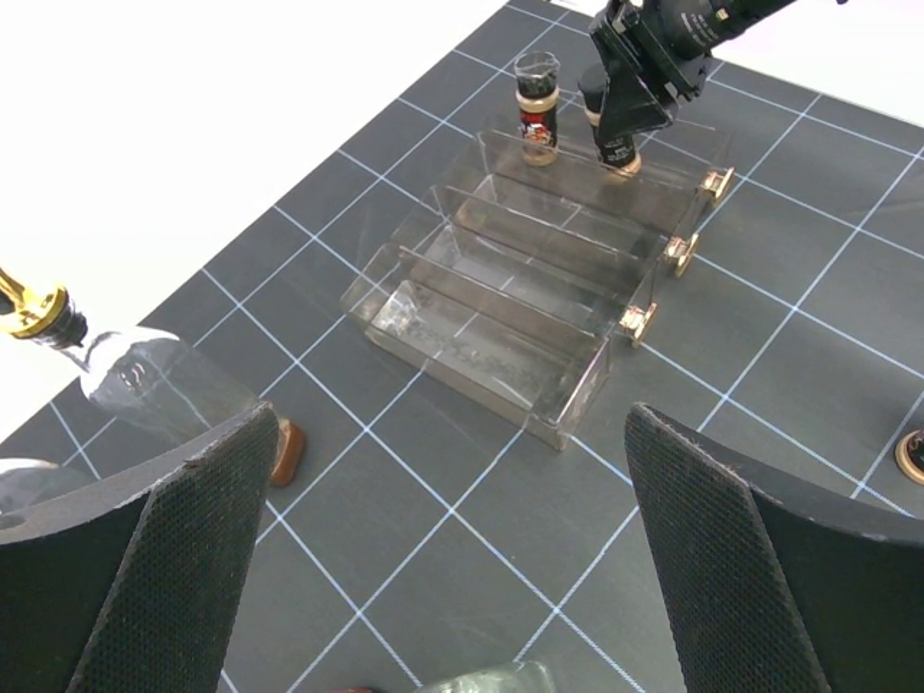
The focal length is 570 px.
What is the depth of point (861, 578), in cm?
6.4
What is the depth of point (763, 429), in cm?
43.7
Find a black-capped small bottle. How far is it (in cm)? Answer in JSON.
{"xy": [534, 68], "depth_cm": 51.9}
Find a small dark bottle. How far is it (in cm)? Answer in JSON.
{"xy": [617, 152], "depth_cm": 52.4}
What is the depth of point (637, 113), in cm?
46.1
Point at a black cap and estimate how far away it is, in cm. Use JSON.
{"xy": [592, 83], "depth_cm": 48.4}
